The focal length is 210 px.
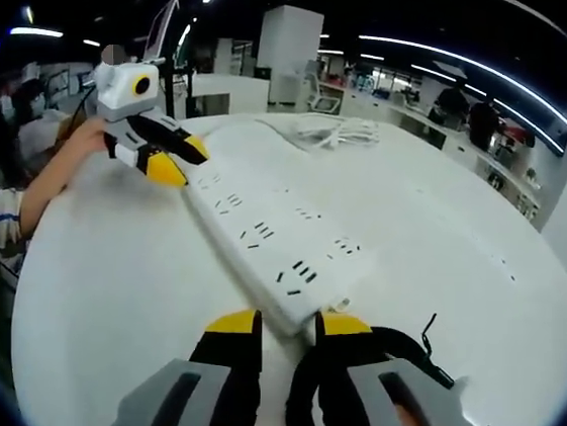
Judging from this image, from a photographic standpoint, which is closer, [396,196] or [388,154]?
[396,196]

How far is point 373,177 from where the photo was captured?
34.3 cm

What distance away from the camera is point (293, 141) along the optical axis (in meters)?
0.414

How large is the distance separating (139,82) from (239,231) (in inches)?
8.72

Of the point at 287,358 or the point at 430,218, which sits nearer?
the point at 287,358

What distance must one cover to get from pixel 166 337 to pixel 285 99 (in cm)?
448.5

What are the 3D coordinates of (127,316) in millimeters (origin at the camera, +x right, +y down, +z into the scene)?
(-117, 75, 114)

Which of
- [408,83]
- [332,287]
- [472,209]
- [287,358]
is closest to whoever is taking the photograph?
[287,358]

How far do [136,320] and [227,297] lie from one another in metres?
0.075

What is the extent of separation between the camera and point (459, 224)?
0.272 metres

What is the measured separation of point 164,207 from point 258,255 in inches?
5.12

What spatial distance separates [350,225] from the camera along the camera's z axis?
9.07 inches

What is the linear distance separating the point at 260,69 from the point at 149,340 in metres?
4.830

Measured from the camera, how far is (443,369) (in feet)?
0.324

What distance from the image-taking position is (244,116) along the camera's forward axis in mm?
552

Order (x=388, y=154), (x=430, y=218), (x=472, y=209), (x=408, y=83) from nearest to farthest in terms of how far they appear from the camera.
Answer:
(x=430, y=218), (x=472, y=209), (x=388, y=154), (x=408, y=83)

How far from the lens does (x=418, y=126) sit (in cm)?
226.7

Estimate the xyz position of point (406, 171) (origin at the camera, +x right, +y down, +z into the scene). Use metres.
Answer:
(0.266, -0.092, 0.404)

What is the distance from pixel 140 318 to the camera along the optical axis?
0.116 metres

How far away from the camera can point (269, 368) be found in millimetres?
108

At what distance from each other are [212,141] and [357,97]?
2.666m

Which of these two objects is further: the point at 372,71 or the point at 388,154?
the point at 372,71

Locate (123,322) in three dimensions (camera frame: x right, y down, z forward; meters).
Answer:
(-0.119, 0.078, 0.109)
